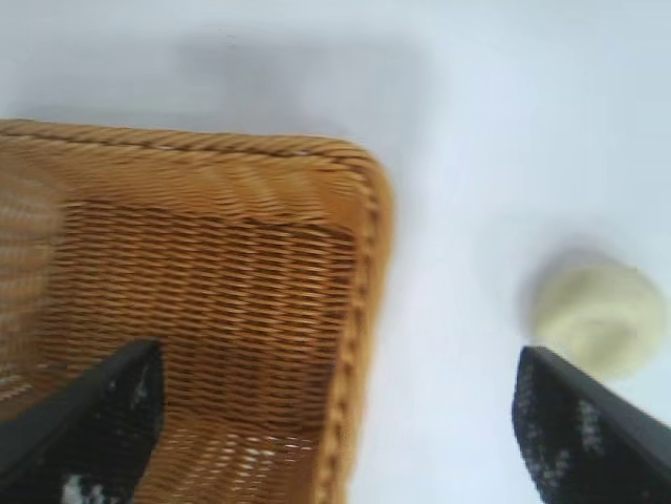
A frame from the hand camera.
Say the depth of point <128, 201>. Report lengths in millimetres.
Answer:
approximately 354 millimetres
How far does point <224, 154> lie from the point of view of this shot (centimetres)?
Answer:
approximately 25.2 centimetres
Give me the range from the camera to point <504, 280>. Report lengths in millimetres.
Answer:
approximately 293 millimetres
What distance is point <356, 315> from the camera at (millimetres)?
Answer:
approximately 225 millimetres
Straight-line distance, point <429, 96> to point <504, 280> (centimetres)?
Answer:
approximately 11.3 centimetres
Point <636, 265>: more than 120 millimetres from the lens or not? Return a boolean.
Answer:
true
